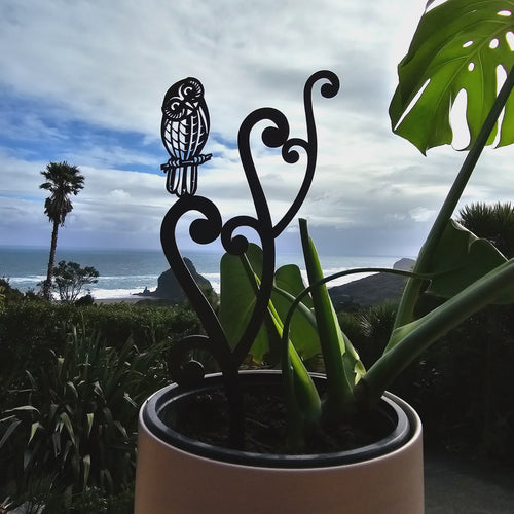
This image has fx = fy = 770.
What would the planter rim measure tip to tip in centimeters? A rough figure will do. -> 28
